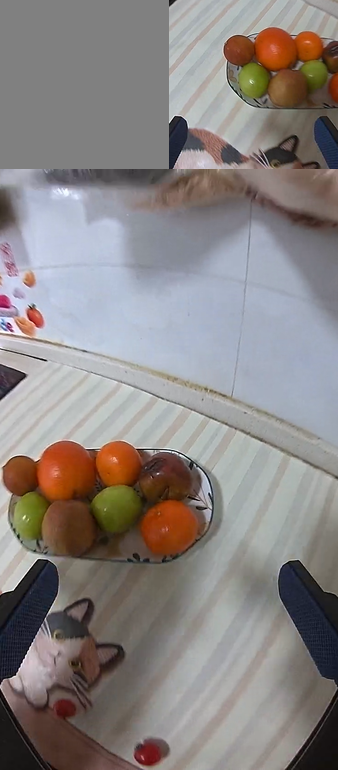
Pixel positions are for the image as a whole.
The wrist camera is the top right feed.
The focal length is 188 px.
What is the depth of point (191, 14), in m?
0.445
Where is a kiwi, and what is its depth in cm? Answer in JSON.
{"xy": [287, 87], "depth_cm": 28.9}
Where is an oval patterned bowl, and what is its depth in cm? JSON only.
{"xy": [232, 77], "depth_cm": 34.4}
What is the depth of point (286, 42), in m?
0.322
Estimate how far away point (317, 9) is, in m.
0.468
